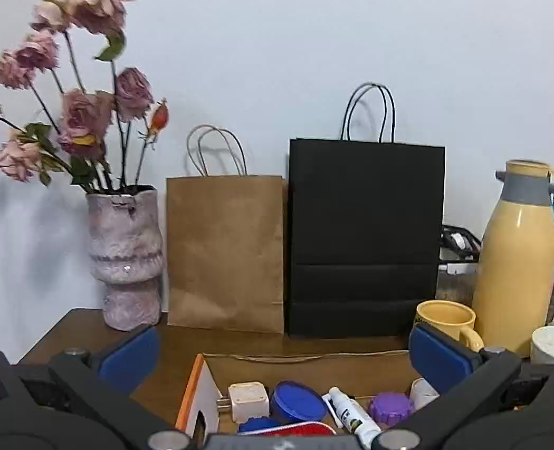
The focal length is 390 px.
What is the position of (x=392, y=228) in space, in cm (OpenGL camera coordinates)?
(18.5, -0.6, -61.4)

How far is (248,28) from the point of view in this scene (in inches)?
25.50

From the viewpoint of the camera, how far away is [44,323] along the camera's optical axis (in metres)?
0.742

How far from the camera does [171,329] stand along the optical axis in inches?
25.68

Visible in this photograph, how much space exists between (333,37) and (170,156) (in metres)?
0.368

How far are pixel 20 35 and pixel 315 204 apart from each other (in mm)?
700

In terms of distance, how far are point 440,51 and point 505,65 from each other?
0.159 metres

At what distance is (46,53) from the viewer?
415 mm

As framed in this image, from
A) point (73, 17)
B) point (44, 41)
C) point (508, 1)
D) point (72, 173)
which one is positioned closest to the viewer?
point (73, 17)

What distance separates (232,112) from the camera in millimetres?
677

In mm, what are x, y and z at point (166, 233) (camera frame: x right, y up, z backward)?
(-199, -15, -691)

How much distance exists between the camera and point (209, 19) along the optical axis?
64.1 centimetres

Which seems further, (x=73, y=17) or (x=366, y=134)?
(x=366, y=134)

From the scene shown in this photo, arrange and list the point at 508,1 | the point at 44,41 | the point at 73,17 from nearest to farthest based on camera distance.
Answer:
the point at 73,17
the point at 44,41
the point at 508,1

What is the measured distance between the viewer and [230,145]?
0.688 meters

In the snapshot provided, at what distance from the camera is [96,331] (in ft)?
2.046

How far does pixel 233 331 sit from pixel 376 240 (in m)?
0.285

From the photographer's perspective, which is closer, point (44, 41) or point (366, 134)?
point (44, 41)

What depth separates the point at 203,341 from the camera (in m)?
0.617

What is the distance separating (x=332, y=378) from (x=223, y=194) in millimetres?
348

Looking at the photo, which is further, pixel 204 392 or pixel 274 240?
pixel 274 240

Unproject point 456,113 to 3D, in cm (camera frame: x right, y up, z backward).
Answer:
(34.8, 21.8, -69.0)

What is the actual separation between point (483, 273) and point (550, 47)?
0.568m
